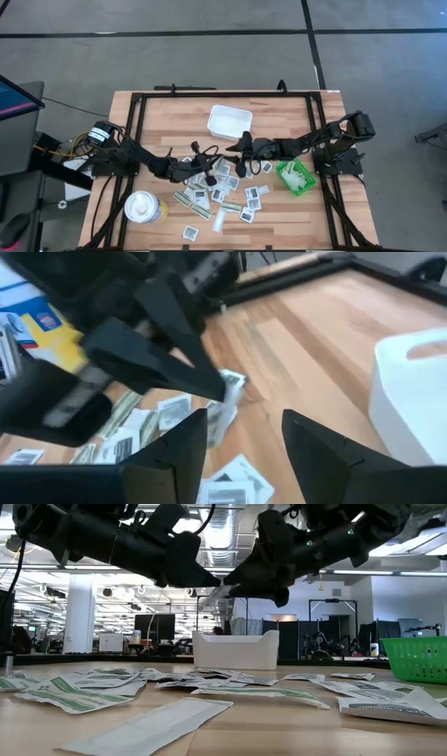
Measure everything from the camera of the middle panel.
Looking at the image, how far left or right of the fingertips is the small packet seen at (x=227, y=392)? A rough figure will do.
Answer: 1 centimetre to the left.
